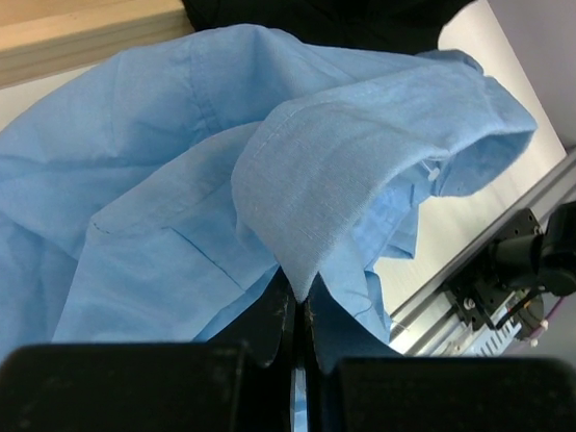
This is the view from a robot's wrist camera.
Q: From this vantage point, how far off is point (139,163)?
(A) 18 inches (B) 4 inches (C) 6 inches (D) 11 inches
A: D
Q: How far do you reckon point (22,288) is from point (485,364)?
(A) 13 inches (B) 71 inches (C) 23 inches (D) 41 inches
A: A
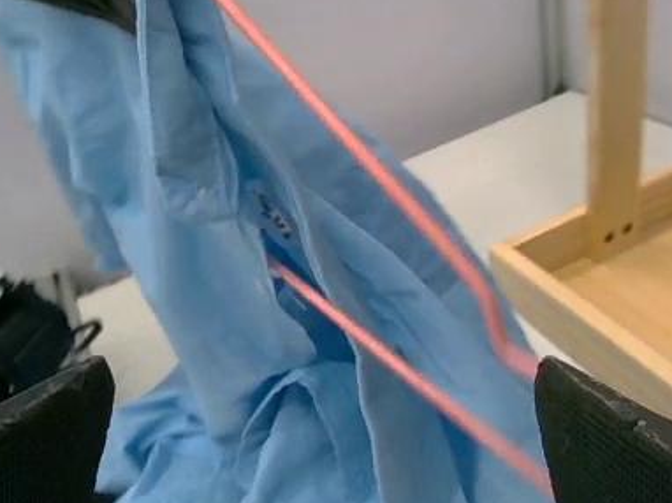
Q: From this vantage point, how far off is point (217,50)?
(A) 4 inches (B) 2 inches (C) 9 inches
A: C
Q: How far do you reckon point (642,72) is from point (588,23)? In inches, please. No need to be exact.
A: 3 inches
